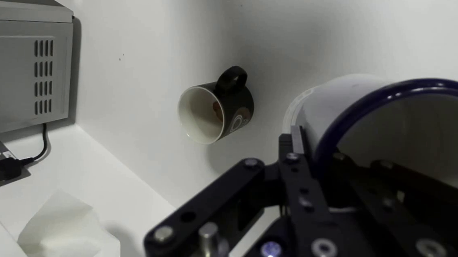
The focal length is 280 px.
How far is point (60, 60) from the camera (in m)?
0.650
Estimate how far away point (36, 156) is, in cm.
63.1
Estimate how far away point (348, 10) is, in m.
0.363
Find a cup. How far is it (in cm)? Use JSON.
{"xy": [214, 124], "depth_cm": 48.4}
